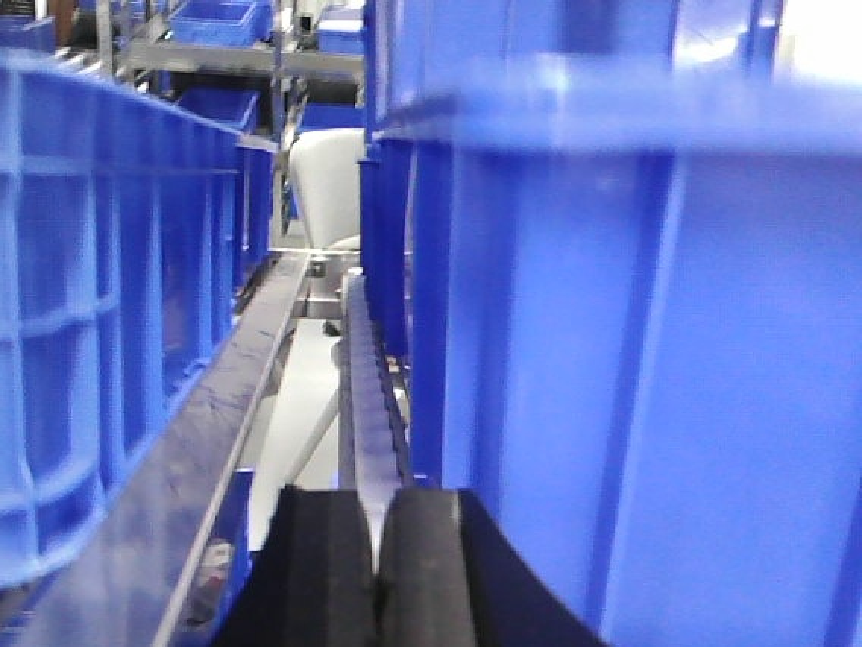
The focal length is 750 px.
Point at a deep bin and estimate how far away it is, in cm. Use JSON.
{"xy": [31, 211], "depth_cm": 22.4}
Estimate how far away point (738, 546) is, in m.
0.199
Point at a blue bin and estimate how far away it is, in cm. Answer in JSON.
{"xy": [654, 416], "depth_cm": 18.5}
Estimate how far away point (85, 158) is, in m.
0.250
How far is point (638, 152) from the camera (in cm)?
16.2
